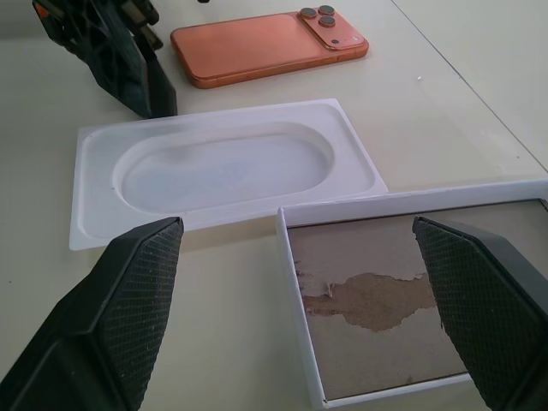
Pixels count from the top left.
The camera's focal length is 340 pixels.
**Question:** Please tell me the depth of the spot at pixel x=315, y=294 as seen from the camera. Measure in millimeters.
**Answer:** 171 millimeters

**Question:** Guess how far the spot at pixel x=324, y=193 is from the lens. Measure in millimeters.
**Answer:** 211 millimeters

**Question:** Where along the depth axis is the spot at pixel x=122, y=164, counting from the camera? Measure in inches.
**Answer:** 8.4 inches

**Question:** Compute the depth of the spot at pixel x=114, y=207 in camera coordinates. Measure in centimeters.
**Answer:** 19.4 centimeters

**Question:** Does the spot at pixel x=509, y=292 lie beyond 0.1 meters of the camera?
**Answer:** no

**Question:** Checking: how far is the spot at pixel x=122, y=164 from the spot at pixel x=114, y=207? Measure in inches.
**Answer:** 1.3 inches

